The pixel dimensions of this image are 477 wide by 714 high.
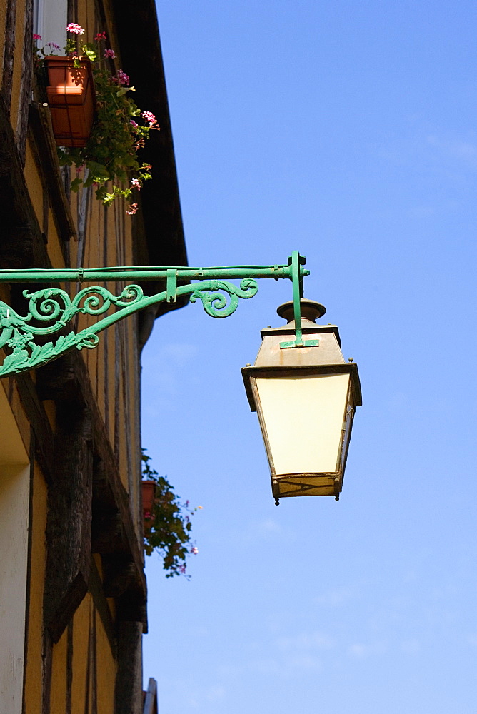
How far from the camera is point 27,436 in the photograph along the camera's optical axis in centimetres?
465

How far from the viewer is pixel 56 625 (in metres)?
4.93

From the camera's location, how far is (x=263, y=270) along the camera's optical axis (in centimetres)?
331

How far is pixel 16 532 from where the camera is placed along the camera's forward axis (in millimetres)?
4574

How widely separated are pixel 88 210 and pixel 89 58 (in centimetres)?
129

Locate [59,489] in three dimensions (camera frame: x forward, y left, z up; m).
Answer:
(5.14, 0.77, -0.57)

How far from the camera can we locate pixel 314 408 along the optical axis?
10.4 ft

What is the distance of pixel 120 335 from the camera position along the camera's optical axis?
7723mm

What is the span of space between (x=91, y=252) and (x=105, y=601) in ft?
6.77

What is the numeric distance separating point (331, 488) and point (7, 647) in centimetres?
183

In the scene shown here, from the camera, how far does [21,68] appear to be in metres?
4.76

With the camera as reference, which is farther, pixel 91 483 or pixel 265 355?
pixel 91 483

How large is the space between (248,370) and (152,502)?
6.15 m

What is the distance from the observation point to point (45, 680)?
4797mm

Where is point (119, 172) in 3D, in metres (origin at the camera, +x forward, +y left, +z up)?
(5.39, 0.54, 0.83)

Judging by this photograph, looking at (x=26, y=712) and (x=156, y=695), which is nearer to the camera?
(x=26, y=712)

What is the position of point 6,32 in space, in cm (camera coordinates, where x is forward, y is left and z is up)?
(458, 89, 124)

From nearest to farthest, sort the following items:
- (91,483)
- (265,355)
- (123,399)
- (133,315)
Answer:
(265,355), (91,483), (123,399), (133,315)

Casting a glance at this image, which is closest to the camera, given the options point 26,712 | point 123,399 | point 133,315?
point 26,712

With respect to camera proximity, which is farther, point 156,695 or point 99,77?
point 156,695

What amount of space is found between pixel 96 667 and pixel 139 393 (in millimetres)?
2973

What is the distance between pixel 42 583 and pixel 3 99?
77.7 inches

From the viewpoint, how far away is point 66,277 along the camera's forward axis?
3.16m
